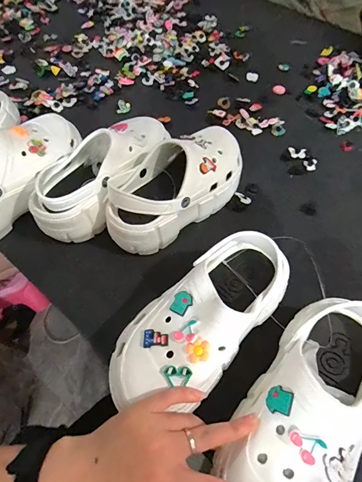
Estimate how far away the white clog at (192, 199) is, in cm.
47.6
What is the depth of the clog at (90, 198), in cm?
47.7
